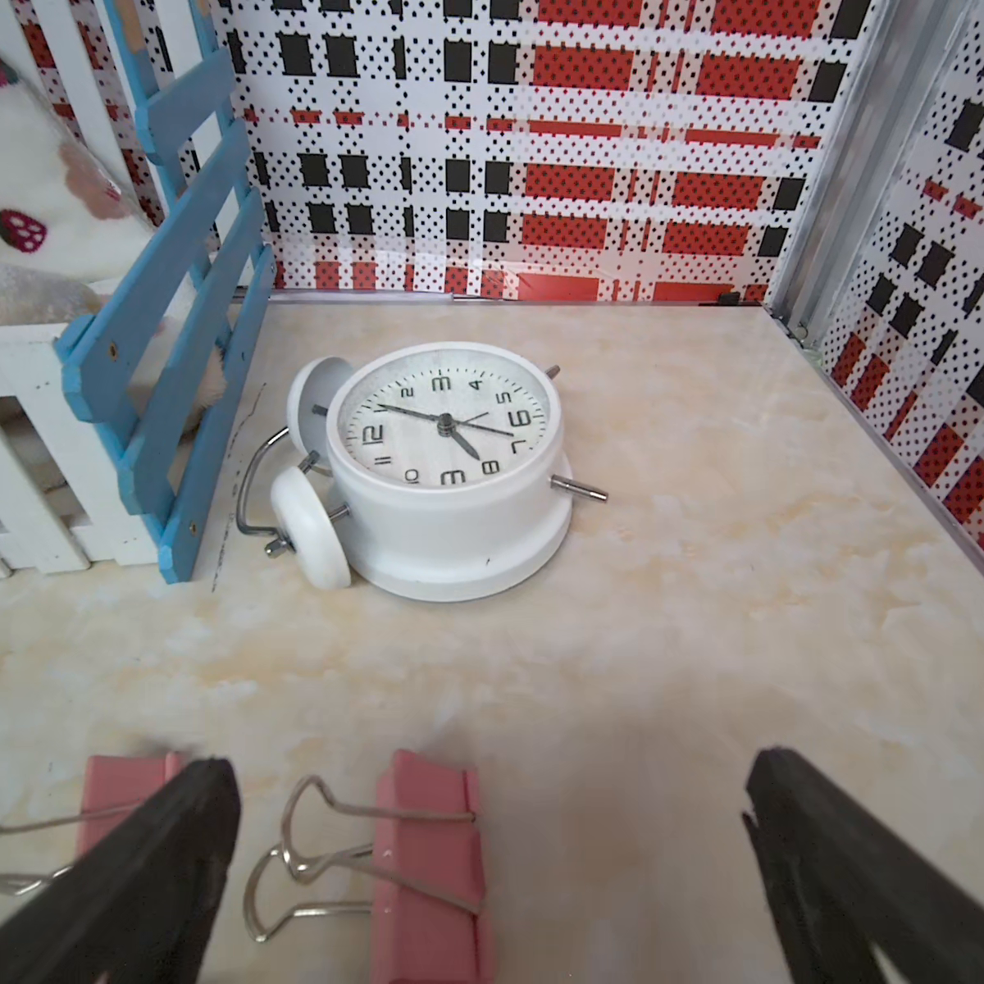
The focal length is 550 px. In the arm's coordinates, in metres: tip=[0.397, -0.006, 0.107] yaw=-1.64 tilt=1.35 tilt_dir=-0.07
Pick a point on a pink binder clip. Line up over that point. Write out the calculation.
Pink binder clip: pixel (428, 896)
Spot straight below the gripper: (477, 949)
Gap right in the picture ≈ -0.014 m
Gap up in the picture ≈ 0.009 m
Picture right, in the arm's axes = (cos(yaw), sin(yaw)) = (cos(-1.64), sin(-1.64)) = (-0.069, -0.998)
Picture up, in the arm's axes = (-sin(yaw), cos(yaw)) = (0.998, -0.069)
Move = gap right × picture right + gap up × picture up = -0.014 × (-0.069, -0.998) + 0.009 × (0.998, -0.069) = (0.010, 0.013) m
New position = tip + move = (0.397, -0.006) + (0.010, 0.013) = (0.407, 0.007) m
Distance to move = √(0.010² + 0.013²) = 0.016 m
Lined up before moving (within 0.02 m)? 0.016 < 0.02, so yes
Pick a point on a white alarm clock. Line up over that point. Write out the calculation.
White alarm clock: pixel (434, 428)
Spot straight below the gripper: (477, 949)
Gap right in the picture ≈ -0.023 m
Gap up in the picture ≈ 0.160 m
Picture right, in the arm's axes = (cos(yaw), sin(yaw)) = (cos(-1.64), sin(-1.64)) = (-0.069, -0.998)
Picture up, in the arm's axes = (-sin(yaw), cos(yaw)) = (0.998, -0.069)
Move = gap right × picture right + gap up × picture up = -0.023 × (-0.069, -0.998) + 0.160 × (0.998, -0.069) = (0.161, 0.012) m
New position = tip + move = (0.397, -0.006) + (0.161, 0.012) = (0.558, 0.006) m
Distance to move = √(0.161² + 0.012²) = 0.161 m
Lined up before moving (within 0.02 m)? 0.161 ≥ 0.02, so no
